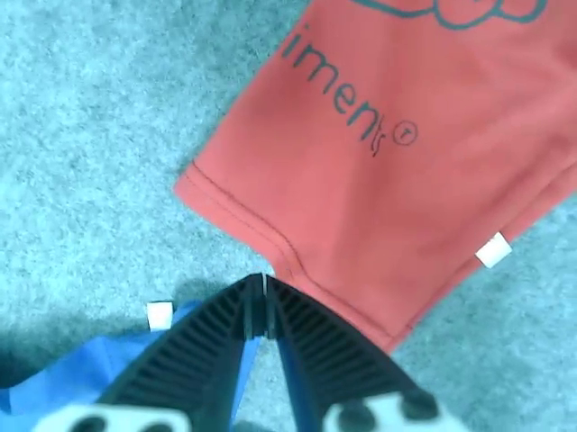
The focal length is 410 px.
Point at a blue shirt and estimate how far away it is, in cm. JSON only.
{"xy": [63, 396], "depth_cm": 20.5}
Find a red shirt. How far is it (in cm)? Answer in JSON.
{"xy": [406, 180], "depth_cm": 18.6}
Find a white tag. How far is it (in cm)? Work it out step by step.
Position in the image: (160, 313)
Opposite edges: (147, 317), (173, 315)
Apparent size = sqrt((173 - 147)^2 + (317 - 315)^2) = 26 px
Real size: about 1.4 cm
Distance = focal length * real size / apparent size = 410 * 1.4 / 26 = 22.1 cm
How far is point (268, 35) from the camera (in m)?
0.17
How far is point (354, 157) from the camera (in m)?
0.18
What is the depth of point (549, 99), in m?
0.17
